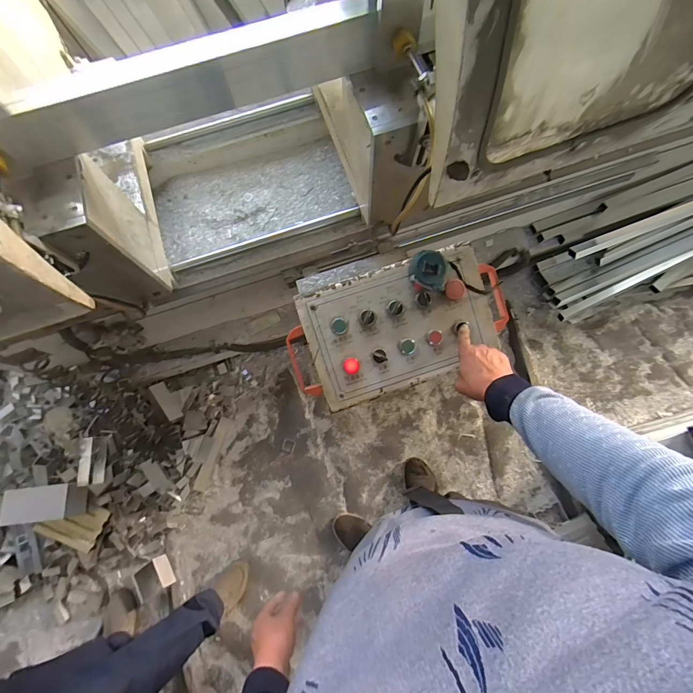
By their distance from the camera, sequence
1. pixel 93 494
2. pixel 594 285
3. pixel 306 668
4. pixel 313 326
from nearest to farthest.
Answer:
pixel 306 668 < pixel 313 326 < pixel 93 494 < pixel 594 285

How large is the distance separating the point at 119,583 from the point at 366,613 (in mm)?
1341

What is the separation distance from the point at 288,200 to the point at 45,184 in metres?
0.64

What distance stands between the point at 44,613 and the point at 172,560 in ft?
1.40

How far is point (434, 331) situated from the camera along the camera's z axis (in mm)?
681

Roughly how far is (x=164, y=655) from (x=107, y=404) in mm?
712

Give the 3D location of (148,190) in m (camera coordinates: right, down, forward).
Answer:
(-0.534, -0.420, 0.989)

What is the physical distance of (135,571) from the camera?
1.21 metres

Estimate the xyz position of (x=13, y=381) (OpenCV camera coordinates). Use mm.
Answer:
(-1079, 114, 1190)

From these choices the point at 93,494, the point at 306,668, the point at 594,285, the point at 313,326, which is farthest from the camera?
the point at 594,285

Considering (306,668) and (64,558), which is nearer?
(306,668)

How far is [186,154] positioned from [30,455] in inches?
42.06

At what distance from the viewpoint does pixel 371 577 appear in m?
0.31

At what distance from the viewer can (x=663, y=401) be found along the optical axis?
134.9 cm

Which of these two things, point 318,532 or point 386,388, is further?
point 318,532

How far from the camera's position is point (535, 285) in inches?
56.11

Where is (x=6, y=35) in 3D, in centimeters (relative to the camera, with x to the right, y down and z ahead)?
(-62.2, -56.9, 67.2)

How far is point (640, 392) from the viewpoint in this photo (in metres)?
1.37

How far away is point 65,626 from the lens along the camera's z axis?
1.19 meters

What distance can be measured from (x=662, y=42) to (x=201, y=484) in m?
1.51

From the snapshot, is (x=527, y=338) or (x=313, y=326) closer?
(x=313, y=326)

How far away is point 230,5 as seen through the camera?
1539 mm

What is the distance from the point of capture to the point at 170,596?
120.0cm
